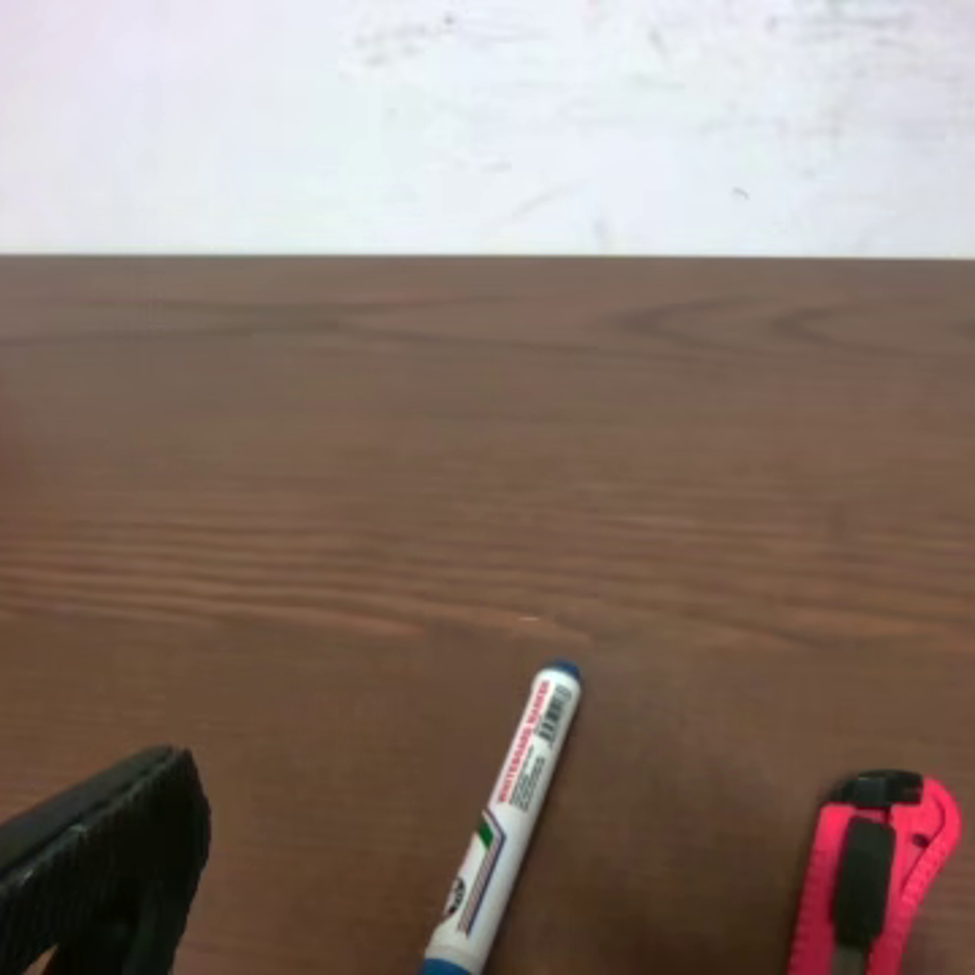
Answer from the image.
Q: Depth of the white marker at pixel (480, 903) from the viewer, in cm? A rough figure will do. Number only.
A: 22
Q: Work out how far left or right the red utility knife at pixel (889, 811) is from the claw. I need it in cm. A rough figure will do. Number only. Count left as positive.
A: -8
Q: The white marker at pixel (480, 903), left or right of the fingertips, and how much, in cm? A rough figure will do. Number only. Use signs: + is left.
A: +3
